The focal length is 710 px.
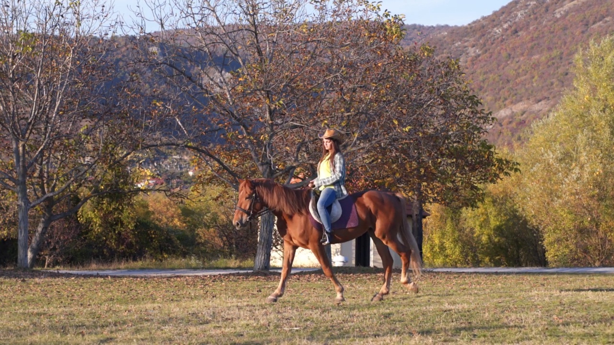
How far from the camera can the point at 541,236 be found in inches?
1769

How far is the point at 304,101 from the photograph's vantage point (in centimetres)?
1983

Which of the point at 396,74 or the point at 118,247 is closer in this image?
the point at 396,74

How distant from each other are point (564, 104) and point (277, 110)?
106 ft

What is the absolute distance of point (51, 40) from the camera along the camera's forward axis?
64.7 ft

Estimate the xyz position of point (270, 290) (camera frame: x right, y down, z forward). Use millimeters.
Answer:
(-764, 2462, 14711)

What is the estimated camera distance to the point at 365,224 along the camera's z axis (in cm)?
1142

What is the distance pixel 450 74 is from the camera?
23.5 m

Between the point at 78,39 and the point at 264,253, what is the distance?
8314mm

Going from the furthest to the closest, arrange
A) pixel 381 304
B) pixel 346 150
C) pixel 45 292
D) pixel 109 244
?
pixel 109 244
pixel 346 150
pixel 45 292
pixel 381 304

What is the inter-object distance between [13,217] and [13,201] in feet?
2.49

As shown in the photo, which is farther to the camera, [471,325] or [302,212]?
[302,212]

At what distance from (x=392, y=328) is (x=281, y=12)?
1274 centimetres

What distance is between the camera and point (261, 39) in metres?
19.8

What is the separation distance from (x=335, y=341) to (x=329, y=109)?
43.9 feet

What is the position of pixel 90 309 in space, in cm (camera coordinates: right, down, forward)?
(-349, 222, 1140)

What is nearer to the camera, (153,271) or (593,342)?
(593,342)

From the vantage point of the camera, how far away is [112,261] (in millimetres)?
33062

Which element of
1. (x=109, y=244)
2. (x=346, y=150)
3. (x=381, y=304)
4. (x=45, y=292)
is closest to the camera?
(x=381, y=304)

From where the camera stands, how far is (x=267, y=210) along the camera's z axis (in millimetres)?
11195

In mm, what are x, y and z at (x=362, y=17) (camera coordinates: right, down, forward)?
(1722, -4796, 21766)

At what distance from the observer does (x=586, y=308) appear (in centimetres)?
964

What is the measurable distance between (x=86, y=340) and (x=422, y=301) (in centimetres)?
539
